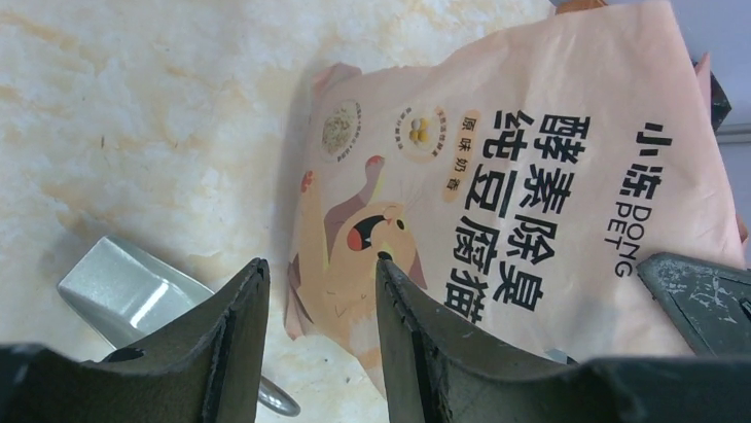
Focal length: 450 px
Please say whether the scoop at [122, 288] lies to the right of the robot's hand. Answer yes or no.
No
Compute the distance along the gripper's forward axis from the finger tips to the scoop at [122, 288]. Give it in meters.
0.098m along the approach axis.
